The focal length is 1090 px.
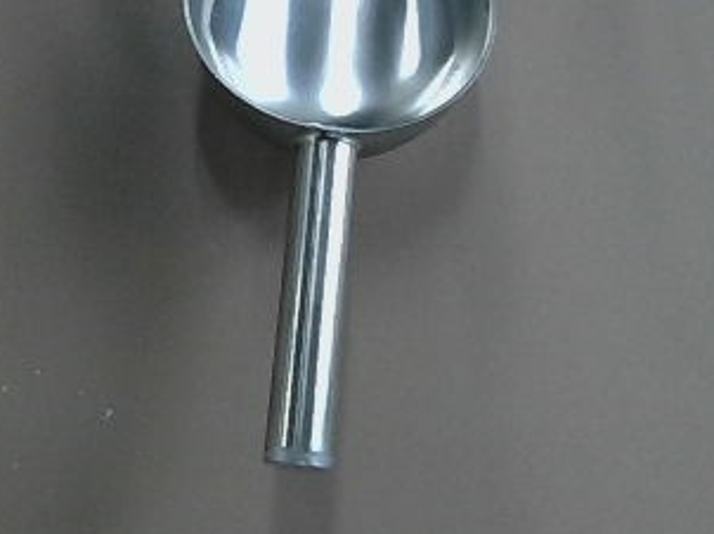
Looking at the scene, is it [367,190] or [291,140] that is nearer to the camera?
[291,140]

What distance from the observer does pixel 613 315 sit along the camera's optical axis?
14.33 inches

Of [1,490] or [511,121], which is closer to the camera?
[1,490]

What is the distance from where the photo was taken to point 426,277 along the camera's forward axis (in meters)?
0.358

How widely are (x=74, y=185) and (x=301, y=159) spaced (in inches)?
3.25

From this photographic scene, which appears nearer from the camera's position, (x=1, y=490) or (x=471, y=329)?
(x=1, y=490)

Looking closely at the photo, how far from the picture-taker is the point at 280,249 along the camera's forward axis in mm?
354

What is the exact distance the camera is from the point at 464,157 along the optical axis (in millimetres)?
366

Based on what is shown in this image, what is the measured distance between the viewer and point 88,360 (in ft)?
1.117

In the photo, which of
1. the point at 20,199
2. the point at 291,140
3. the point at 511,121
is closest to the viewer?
the point at 291,140

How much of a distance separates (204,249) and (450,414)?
0.305ft

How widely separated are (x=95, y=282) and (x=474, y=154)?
0.131 m

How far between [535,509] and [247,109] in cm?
15.1

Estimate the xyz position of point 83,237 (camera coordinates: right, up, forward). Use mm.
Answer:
(-88, 9, 346)

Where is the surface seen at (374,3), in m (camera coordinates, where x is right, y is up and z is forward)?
(0.006, 0.084, 0.346)

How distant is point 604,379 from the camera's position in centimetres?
36.0

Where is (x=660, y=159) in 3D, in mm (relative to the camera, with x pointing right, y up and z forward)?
(101, 36, 375)

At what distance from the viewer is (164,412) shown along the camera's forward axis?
1.119 ft

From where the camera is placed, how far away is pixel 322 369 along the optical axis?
297mm

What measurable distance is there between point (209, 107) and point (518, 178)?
0.345 feet

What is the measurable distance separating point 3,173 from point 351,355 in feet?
0.415

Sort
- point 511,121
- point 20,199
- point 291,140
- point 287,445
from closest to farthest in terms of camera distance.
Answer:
point 287,445, point 291,140, point 20,199, point 511,121

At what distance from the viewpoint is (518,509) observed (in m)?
0.350
